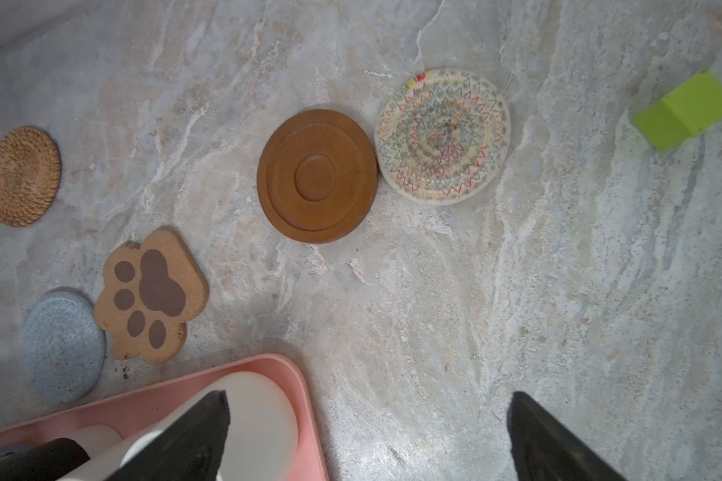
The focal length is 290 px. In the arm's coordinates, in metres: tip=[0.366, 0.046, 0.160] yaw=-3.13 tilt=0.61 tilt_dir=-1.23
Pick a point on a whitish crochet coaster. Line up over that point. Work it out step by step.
Whitish crochet coaster: at (64, 339)
Spot straight below the gripper: (397, 330)
Error right in the picture: about -0.345 m
Error up in the picture: about -0.017 m
Picture right, in the arm's axes = (cos(yaw), sin(yaw)) = (cos(-3.13), sin(-3.13)) = (-1.000, -0.012)
Picture up, in the arm's axes = (-sin(yaw), cos(yaw)) = (0.012, -1.000)
Move = error right * picture right + error up * picture up = -0.345 * (-1.000, -0.012) + (-0.017) * (0.012, -1.000) = (0.345, 0.021) m
Goal = tip + move = (0.366, 0.046) + (0.345, 0.021) = (0.711, 0.067) m
Length of the move = sqrt(0.345^2 + 0.021^2) = 0.346 m
Lined up to begin with (within 0.02 m)? 0.346 >= 0.02, so no
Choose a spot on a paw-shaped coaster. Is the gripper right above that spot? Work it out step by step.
Paw-shaped coaster: at (155, 293)
Spot straight below the gripper: (397, 330)
Error right in the picture: about -0.232 m
Error up in the picture: about 0.028 m
Picture right, in the arm's axes = (cos(yaw), sin(yaw)) = (cos(-3.13), sin(-3.13)) = (-1.000, -0.012)
Picture up, in the arm's axes = (-sin(yaw), cos(yaw)) = (0.012, -1.000)
Move = error right * picture right + error up * picture up = -0.232 * (-1.000, -0.012) + 0.028 * (0.012, -1.000) = (0.232, -0.025) m
Goal = tip + move = (0.366, 0.046) + (0.232, -0.025) = (0.598, 0.021) m
Length of the move = sqrt(0.232^2 + (-0.025)^2) = 0.233 m
Lined up (within 0.02 m)? 0.233 >= 0.02, so no
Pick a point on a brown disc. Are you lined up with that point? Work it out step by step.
Brown disc: at (317, 176)
Spot straight below the gripper: (397, 330)
Error right in the picture: about -0.068 m
Error up in the picture: about 0.124 m
Picture right, in the arm's axes = (cos(yaw), sin(yaw)) = (cos(-3.13), sin(-3.13)) = (-1.000, -0.012)
Picture up, in the arm's axes = (-sin(yaw), cos(yaw)) = (0.012, -1.000)
Move = error right * picture right + error up * picture up = -0.068 * (-1.000, -0.012) + 0.124 * (0.012, -1.000) = (0.069, -0.123) m
Goal = tip + move = (0.366, 0.046) + (0.069, -0.123) = (0.435, -0.077) m
Length of the move = sqrt(0.069^2 + (-0.123)^2) = 0.141 m
Lined up (within 0.02 m)? 0.141 >= 0.02, so no
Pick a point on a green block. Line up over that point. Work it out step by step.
Green block: at (698, 103)
Spot straight below the gripper: (397, 330)
Error right in the picture: about 0.193 m
Error up in the picture: about 0.143 m
Picture right, in the arm's axes = (cos(yaw), sin(yaw)) = (cos(-3.13), sin(-3.13)) = (-1.000, -0.012)
Picture up, in the arm's axes = (-sin(yaw), cos(yaw)) = (0.012, -1.000)
Move = error right * picture right + error up * picture up = 0.193 * (-1.000, -0.012) + 0.143 * (0.012, -1.000) = (-0.191, -0.145) m
Goal = tip + move = (0.366, 0.046) + (-0.191, -0.145) = (0.175, -0.099) m
Length of the move = sqrt((-0.191)^2 + (-0.145)^2) = 0.240 m
Lined up to begin with (within 0.02 m)? 0.240 >= 0.02, so no
